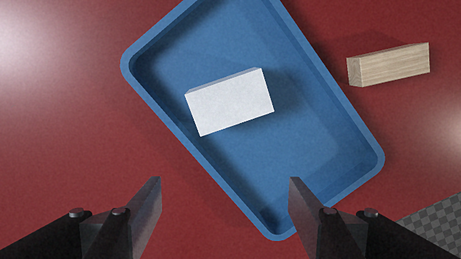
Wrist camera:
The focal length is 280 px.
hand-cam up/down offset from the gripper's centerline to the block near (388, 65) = 6.9cm up
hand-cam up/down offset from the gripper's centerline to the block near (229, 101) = 3.8cm up
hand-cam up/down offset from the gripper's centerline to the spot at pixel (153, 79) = 5.5cm up
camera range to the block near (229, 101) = 24.4cm
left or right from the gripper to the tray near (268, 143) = right
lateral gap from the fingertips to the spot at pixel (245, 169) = 2.2cm right
